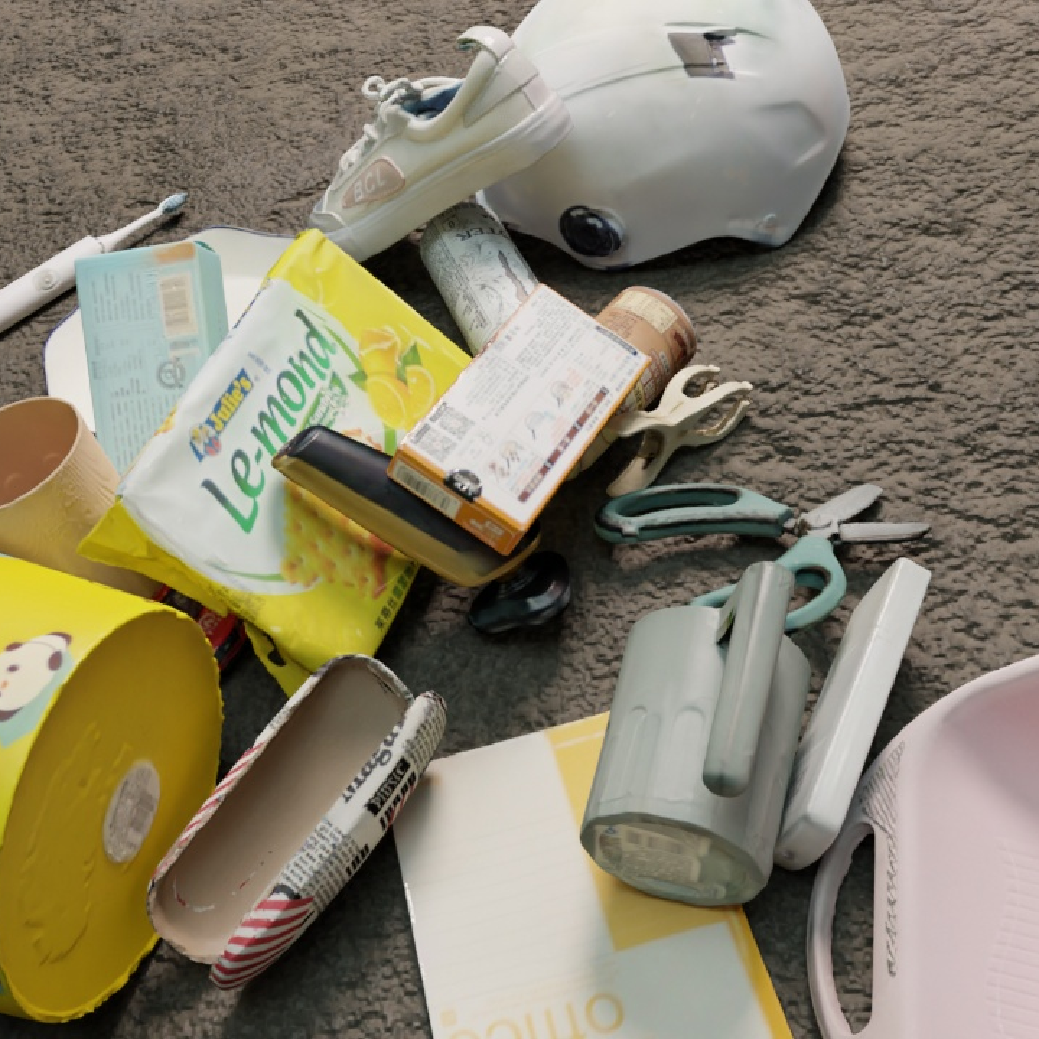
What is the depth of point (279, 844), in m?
0.56
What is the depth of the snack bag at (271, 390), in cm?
72.7
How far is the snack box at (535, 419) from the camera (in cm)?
68.4
